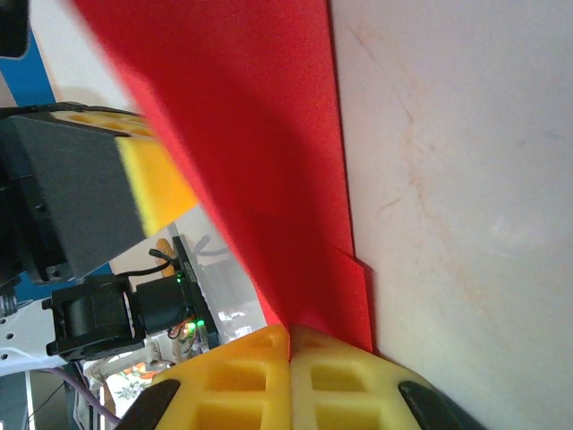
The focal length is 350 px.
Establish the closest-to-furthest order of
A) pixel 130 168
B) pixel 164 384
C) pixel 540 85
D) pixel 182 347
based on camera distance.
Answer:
pixel 540 85
pixel 164 384
pixel 130 168
pixel 182 347

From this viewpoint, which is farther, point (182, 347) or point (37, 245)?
point (182, 347)

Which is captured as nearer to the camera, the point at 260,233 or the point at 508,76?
the point at 508,76

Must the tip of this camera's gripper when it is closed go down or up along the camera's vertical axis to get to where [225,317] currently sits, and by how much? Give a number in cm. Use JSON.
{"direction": "down", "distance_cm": 5.0}

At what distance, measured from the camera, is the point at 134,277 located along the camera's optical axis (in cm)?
45.8

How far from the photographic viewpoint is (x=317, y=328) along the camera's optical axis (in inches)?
3.51

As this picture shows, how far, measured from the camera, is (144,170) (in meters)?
0.116

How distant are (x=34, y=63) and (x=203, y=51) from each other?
0.607 metres

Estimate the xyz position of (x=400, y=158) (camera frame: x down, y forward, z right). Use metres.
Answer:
(-0.009, 0.057, 0.019)

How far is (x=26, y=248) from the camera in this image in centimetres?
13.0

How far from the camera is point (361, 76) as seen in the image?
0.198ft

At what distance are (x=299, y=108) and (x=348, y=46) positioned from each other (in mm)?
14

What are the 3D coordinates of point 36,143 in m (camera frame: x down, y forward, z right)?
(-0.023, 0.114, -0.081)

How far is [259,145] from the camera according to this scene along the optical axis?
0.243 feet

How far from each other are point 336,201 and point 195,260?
1.073ft

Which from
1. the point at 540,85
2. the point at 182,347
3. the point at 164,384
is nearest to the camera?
the point at 540,85

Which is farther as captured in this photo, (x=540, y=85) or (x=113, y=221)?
(x=113, y=221)

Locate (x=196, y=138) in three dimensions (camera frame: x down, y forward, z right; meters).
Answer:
(-0.016, 0.075, -0.019)

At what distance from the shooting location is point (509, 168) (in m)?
0.040

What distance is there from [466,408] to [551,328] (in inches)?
0.93

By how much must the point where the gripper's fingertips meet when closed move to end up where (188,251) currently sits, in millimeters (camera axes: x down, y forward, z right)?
(10, 326, -116)

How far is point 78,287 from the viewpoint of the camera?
0.375 m

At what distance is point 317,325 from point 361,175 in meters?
0.042

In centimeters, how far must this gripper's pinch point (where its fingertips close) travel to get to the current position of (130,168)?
7.4

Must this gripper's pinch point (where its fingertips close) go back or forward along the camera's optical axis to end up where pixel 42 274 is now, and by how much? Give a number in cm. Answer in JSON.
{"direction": "forward", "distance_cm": 4.1}

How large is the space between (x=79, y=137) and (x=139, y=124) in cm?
3.2

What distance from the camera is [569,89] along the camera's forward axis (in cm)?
3.3
